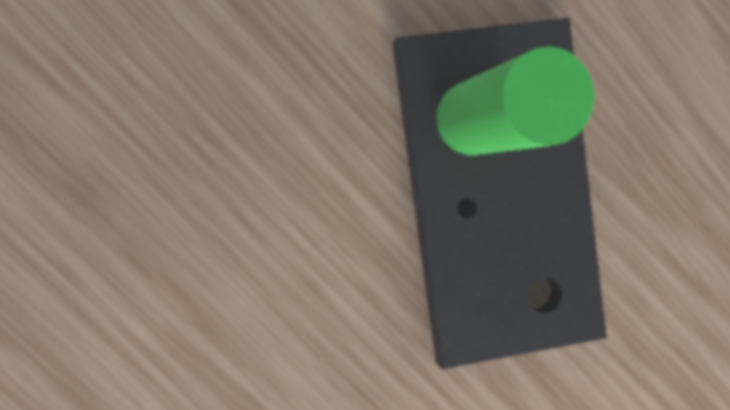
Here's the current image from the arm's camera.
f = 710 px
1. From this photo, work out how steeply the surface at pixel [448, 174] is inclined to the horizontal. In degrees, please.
About 0 degrees
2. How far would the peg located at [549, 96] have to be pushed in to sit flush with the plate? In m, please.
About 0.06m
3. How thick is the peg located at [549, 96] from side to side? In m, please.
About 0.02m
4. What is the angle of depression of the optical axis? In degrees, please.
About 80 degrees
